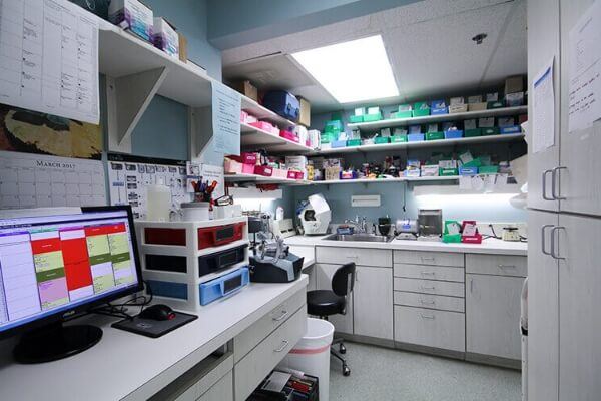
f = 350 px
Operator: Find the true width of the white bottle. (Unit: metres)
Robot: 0.08 meters.
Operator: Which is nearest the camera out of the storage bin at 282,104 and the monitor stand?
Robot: The monitor stand.
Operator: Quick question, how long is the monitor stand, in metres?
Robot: 0.23 meters.
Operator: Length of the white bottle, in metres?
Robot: 0.15 meters.
